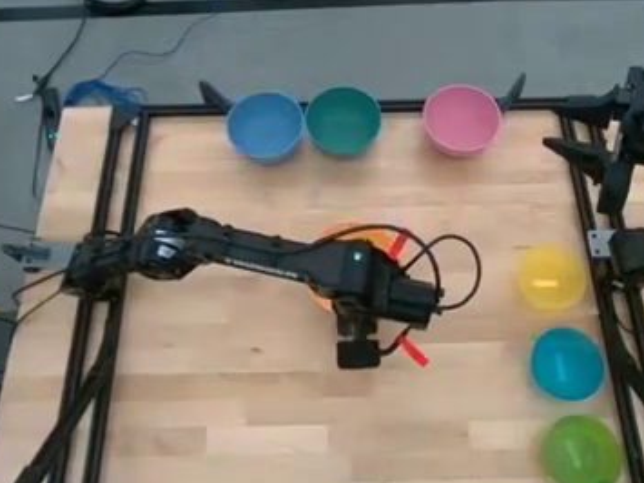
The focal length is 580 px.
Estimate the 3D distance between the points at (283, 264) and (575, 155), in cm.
36.3
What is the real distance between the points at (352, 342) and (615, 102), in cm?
46.4
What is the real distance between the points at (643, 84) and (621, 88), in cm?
7.2
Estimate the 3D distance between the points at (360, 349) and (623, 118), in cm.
45.5
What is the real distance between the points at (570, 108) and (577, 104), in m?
0.009
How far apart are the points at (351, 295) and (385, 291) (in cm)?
6.5
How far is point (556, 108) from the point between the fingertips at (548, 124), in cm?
2.4
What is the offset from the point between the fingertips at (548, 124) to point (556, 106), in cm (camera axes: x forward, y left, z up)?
0.5, -1.0, 2.3
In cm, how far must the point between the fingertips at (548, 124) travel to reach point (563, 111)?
2.7
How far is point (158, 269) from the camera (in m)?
0.696
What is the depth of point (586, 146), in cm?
65.8
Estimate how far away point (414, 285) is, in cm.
73.1
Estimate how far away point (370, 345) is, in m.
0.814
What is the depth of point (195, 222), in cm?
68.7
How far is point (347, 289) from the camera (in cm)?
65.7
